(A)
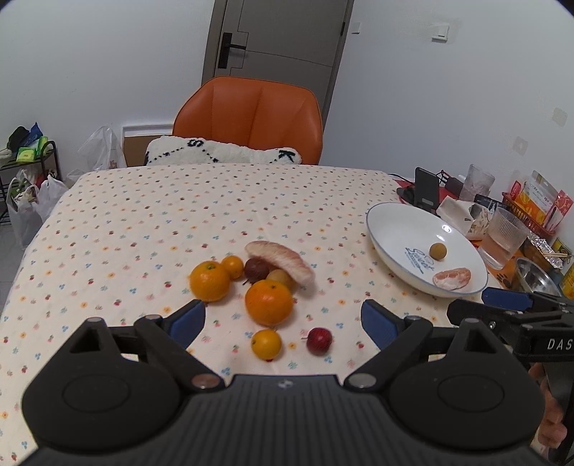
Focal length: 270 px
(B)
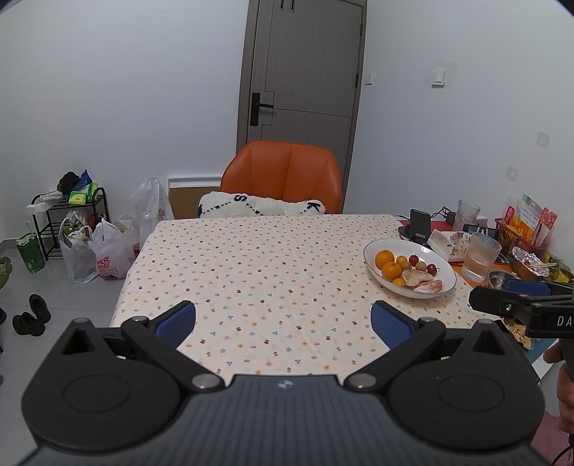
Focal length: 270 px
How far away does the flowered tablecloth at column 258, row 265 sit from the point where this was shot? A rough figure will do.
20 inches
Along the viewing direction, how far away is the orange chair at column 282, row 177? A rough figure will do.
41 inches
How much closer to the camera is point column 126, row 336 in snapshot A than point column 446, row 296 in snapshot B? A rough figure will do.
15 inches
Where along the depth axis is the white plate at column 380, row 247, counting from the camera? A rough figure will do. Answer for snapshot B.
22 inches
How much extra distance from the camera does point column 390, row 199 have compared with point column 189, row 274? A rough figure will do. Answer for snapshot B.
43 inches
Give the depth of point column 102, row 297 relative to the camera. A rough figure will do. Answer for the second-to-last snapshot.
8 inches
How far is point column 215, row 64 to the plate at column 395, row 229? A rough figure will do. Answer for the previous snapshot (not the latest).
59 inches
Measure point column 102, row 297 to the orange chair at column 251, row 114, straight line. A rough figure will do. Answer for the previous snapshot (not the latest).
29 inches
